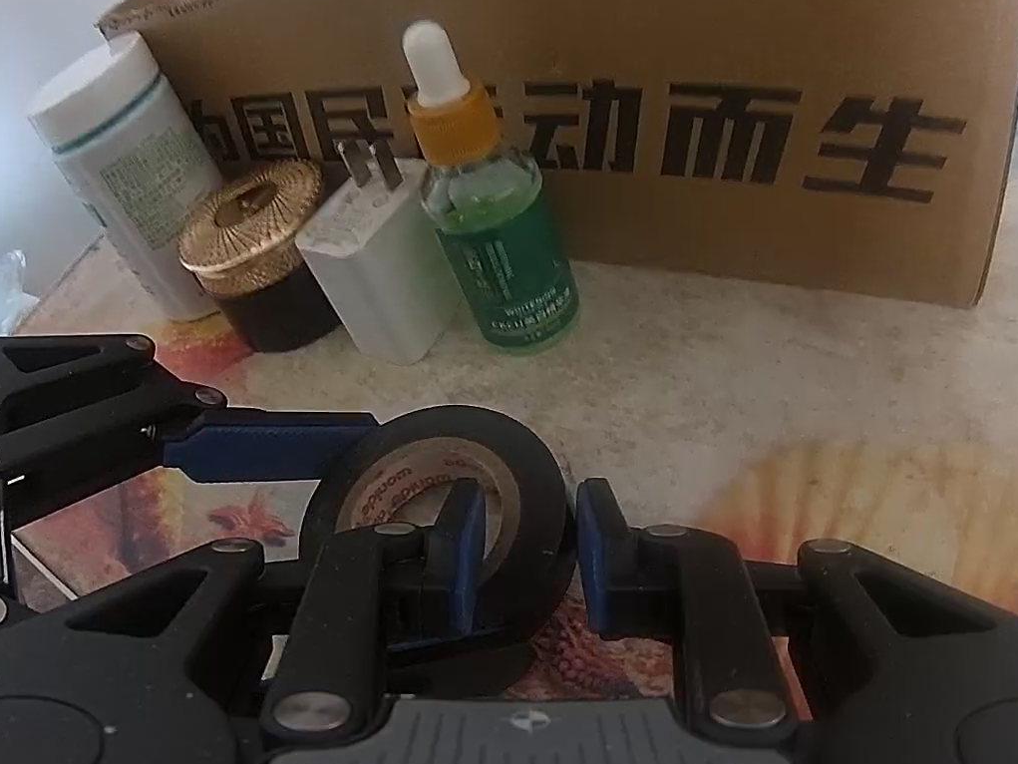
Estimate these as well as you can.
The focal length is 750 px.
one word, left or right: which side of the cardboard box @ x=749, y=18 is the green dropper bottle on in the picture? left
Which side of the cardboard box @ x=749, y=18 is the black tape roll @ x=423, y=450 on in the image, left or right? left
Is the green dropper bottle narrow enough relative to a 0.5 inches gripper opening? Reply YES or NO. NO
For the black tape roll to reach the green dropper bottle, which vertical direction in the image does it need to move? up
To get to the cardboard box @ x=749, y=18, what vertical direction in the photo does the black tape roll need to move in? up
